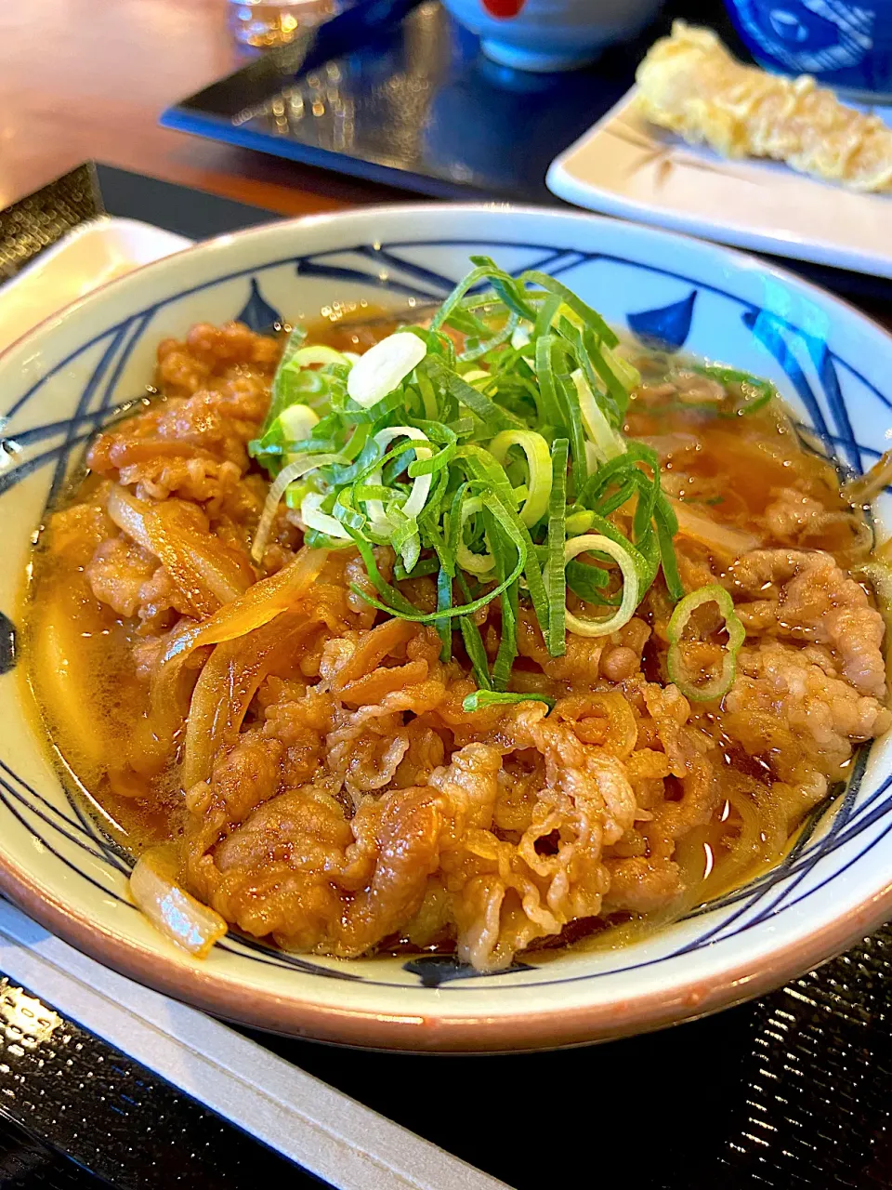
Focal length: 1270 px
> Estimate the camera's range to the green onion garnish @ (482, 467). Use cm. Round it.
The green onion garnish @ (482, 467) sits about 24 centimetres away.
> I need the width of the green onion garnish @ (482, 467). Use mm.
Approximately 100 millimetres.
